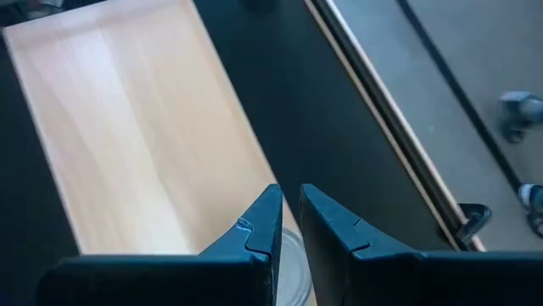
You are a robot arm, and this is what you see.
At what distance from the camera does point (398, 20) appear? About 63.0 inches
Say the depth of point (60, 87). About 11.3 inches
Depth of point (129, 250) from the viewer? About 10.5 inches
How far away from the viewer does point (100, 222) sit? About 10.5 inches
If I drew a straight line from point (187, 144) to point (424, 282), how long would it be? About 11.2 inches
